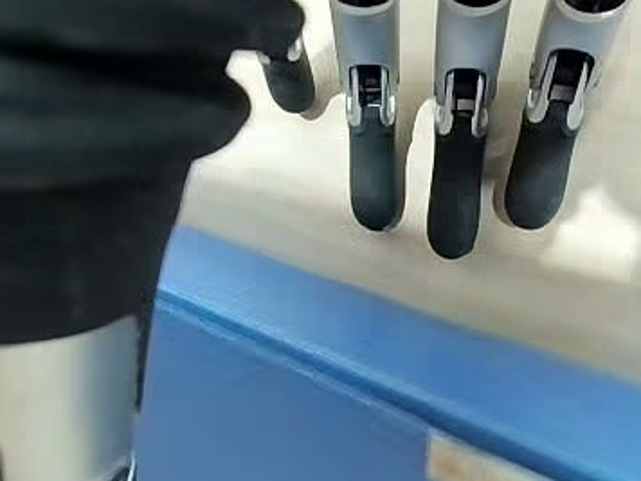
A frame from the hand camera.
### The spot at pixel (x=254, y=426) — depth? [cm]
16.8

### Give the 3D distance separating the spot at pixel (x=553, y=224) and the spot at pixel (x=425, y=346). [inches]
1.8

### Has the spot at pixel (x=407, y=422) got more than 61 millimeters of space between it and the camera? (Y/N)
Y.

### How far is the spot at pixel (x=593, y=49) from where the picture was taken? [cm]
11.8

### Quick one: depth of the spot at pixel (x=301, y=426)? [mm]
156

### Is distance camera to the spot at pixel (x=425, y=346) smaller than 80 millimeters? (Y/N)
N.

